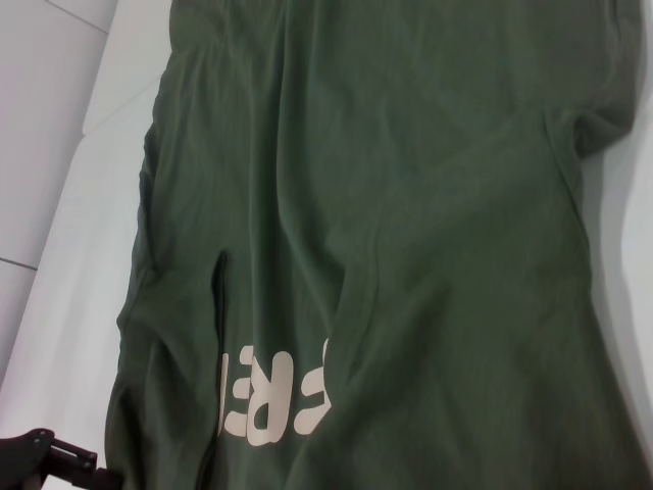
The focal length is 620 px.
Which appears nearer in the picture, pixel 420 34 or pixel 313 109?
pixel 420 34

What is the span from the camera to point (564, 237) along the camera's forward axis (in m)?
0.241

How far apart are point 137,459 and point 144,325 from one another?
0.104 metres

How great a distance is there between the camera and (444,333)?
0.876 ft

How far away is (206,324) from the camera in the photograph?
430mm

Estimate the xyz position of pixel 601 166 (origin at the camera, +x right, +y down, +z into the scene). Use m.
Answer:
(0.106, -0.032, 0.245)

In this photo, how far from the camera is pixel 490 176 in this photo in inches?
10.95

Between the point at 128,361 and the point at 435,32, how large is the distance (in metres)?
0.324

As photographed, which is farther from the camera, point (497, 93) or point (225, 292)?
point (225, 292)

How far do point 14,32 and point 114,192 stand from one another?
385mm

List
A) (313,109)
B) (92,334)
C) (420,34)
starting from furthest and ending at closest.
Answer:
(92,334) → (313,109) → (420,34)

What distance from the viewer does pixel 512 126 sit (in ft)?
0.913

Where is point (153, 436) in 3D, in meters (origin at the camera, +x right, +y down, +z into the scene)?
(-0.116, 0.123, 0.407)

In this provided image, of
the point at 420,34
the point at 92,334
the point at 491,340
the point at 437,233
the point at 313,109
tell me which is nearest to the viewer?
the point at 491,340

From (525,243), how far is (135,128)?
22.97 inches

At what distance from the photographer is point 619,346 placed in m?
0.218

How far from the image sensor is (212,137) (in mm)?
525

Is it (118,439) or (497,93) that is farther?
(118,439)

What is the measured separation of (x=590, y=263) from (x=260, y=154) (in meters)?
0.260

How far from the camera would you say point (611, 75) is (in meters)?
0.249

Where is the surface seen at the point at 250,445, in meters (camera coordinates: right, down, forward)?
(-0.044, 0.107, 0.336)

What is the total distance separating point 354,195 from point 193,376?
171 millimetres

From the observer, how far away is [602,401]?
8.37 inches
